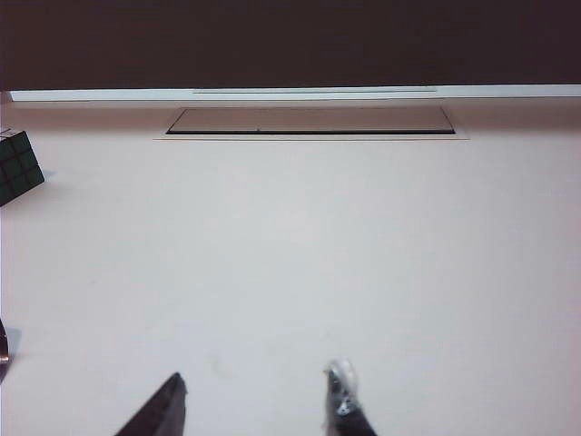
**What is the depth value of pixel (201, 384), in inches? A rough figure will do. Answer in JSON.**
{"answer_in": 9}

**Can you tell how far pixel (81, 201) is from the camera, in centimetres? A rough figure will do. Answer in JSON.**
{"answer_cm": 41}

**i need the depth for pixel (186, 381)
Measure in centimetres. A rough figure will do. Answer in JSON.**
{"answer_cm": 24}

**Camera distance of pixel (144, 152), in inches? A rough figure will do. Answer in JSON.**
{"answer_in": 20}

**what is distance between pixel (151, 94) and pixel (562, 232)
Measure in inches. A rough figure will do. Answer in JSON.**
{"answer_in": 23}

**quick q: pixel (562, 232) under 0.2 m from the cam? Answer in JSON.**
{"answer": false}

